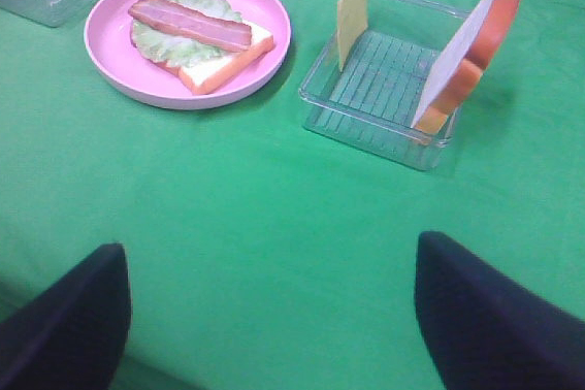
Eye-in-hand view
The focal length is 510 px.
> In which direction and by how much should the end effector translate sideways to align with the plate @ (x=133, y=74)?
12.1cm left
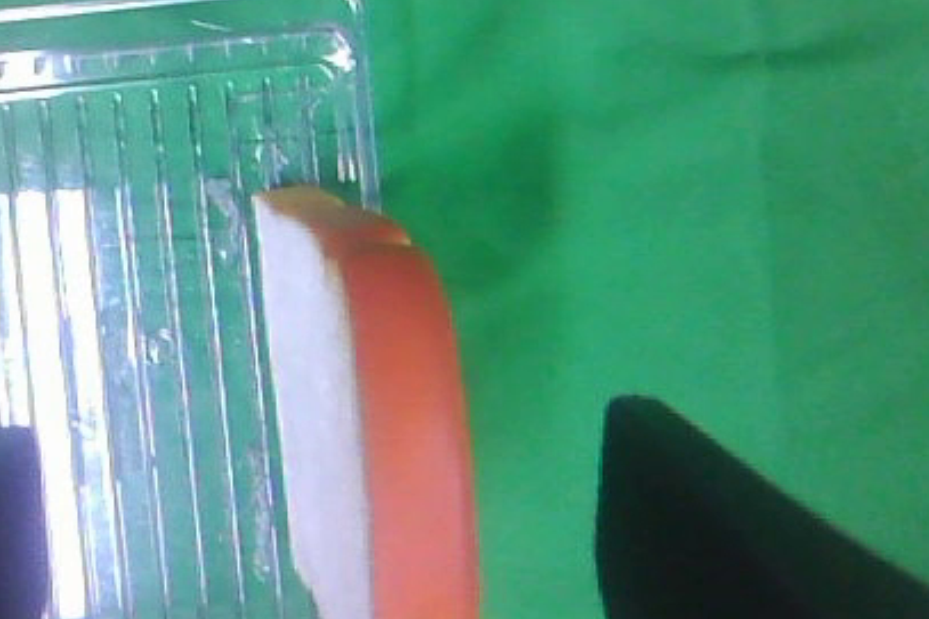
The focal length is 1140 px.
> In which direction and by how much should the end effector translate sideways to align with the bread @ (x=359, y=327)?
1.2cm right
